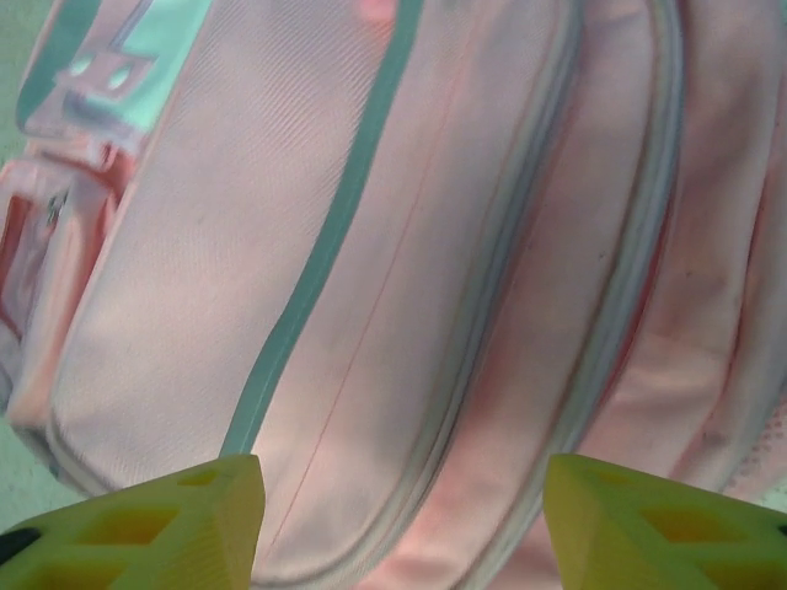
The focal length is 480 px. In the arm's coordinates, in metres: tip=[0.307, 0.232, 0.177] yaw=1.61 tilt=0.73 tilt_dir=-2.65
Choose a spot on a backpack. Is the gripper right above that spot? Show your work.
Backpack: pixel (402, 251)
Spot straight below the gripper: (456, 453)
Error right in the image ≈ -0.014 m
Error up in the image ≈ 0.057 m
Image right, in the arm's axes = (cos(yaw), sin(yaw)) = (cos(1.61), sin(1.61)) = (-0.039, 0.999)
Image up, in the arm's axes = (-sin(yaw), cos(yaw)) = (-0.999, -0.039)
Move = error right * image right + error up * image up = -0.014 * (-0.039, 0.999) + 0.057 * (-0.999, -0.039) = (-0.056, -0.016) m
Goal = tip + move = (0.307, 0.232) + (-0.056, -0.016) = (0.251, 0.216) m
Length of the move = sqrt((-0.056)^2 + (-0.016)^2) = 0.058 m
Lined up (within 0.02 m)? 0.058 >= 0.02, so no
